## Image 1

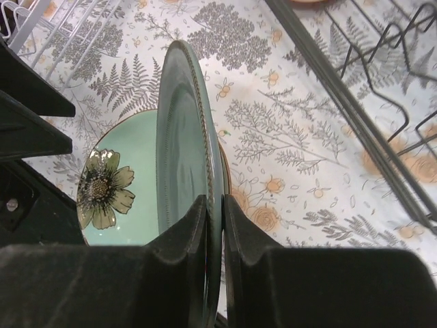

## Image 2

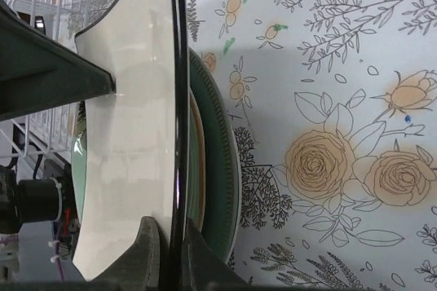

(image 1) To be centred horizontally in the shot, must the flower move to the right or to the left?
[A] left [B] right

[B]

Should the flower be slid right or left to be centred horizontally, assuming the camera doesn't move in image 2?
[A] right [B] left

[B]

